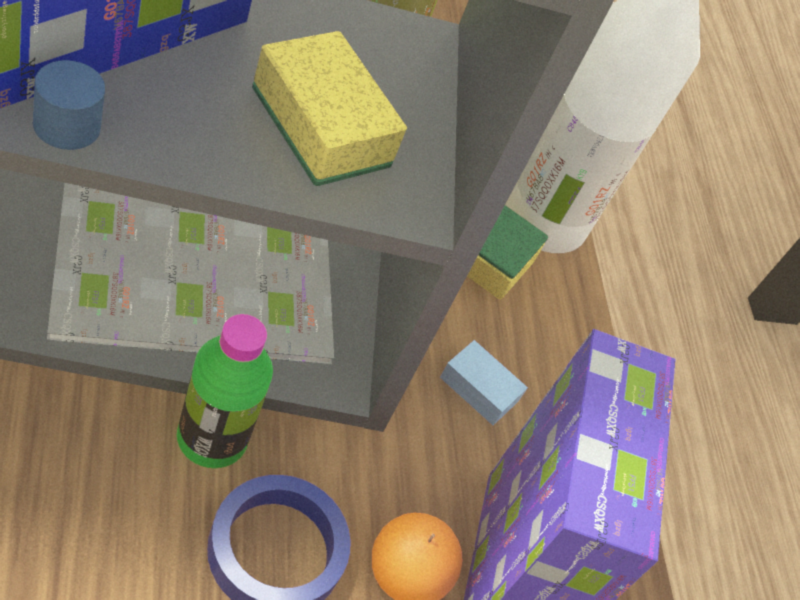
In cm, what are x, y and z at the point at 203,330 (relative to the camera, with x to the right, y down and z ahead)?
(-15.4, 2.4, 92.2)

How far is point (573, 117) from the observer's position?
99.9cm

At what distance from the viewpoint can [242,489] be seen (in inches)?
33.62

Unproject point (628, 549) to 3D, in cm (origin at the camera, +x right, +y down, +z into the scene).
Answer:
(13.4, 14.7, 69.2)

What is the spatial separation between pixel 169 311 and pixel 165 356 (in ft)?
0.122

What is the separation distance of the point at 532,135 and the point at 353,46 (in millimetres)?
225

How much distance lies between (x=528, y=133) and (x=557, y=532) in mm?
235

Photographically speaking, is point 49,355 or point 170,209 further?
point 170,209

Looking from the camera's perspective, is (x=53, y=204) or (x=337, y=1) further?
(x=53, y=204)

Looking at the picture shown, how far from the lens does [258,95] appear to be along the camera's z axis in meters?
0.792

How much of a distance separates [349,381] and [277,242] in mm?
140

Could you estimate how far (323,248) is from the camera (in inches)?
39.55

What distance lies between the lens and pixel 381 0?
1.039 meters

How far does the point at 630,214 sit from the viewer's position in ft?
8.383

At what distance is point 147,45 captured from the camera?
77.8 centimetres

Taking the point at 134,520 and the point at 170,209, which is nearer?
the point at 134,520

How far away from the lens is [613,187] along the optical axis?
3.455 ft
